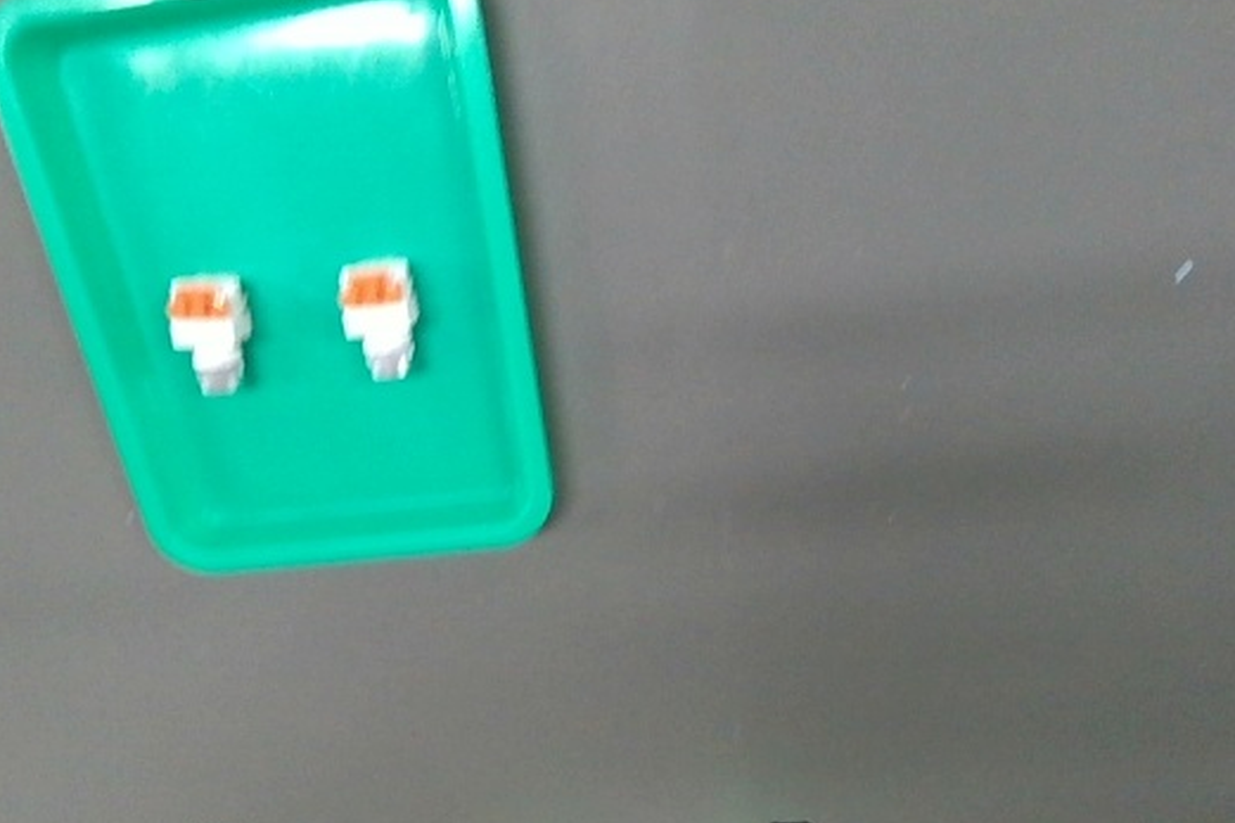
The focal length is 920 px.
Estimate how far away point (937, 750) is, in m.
0.66
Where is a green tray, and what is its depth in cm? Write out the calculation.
Position in the image: (273, 126)
Edges: (64, 297), (512, 229)
Size in the image = √((512 - 64)² + (297 - 229)²) = 453 px
True size ≈ 26.4 cm
Distance = focal length · true size / size in the image = 920 · 26.4 / 453 = 53.6 cm
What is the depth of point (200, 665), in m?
0.67
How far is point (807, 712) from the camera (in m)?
0.65
